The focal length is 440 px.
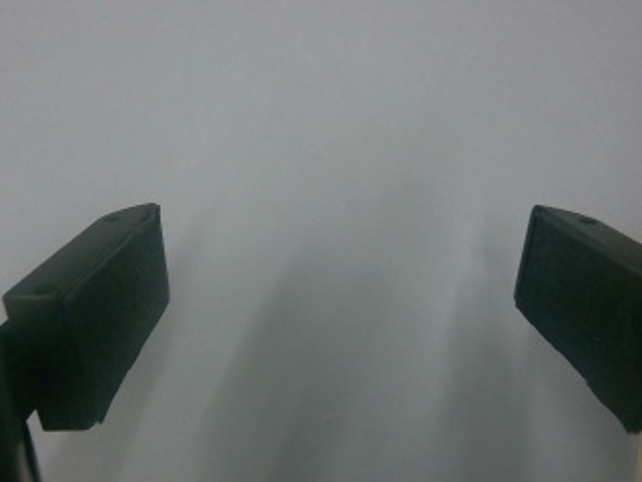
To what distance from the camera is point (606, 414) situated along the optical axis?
10.1 centimetres

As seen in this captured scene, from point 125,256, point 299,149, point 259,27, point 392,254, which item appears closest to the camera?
point 125,256

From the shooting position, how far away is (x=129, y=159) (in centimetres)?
15.4

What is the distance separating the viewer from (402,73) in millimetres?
157

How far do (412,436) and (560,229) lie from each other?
0.186 feet

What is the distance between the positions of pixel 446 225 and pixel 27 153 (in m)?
0.154

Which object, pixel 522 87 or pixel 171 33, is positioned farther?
pixel 171 33

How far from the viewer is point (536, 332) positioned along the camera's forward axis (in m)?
0.110

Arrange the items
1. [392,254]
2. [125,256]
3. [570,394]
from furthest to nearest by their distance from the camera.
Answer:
1. [392,254]
2. [570,394]
3. [125,256]

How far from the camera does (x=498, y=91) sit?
148 mm

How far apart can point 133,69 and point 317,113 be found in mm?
84

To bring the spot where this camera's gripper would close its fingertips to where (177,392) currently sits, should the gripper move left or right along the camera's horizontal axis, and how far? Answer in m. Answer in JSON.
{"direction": "left", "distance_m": 0.040}

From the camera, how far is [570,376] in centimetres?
10.5

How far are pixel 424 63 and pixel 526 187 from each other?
0.201ft

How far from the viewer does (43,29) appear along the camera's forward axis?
200 millimetres

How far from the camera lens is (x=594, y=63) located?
149 millimetres

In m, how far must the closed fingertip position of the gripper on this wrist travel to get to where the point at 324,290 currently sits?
0.023

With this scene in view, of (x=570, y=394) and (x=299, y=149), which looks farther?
(x=299, y=149)

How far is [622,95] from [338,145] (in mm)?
93

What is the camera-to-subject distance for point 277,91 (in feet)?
0.527

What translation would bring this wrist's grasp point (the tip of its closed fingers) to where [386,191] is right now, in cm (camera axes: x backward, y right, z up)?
(-2.7, 1.7, 1.1)

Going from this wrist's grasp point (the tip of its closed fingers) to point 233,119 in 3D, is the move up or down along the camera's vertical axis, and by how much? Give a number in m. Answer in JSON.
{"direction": "up", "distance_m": 0.039}

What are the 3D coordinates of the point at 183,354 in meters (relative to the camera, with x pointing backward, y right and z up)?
(-0.118, -0.037, -0.031)

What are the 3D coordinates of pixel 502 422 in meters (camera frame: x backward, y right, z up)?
(-0.101, 0.042, -0.042)

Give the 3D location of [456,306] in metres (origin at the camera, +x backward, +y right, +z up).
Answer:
(-0.115, 0.036, -0.017)

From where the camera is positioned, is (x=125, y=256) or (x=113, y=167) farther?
(x=113, y=167)
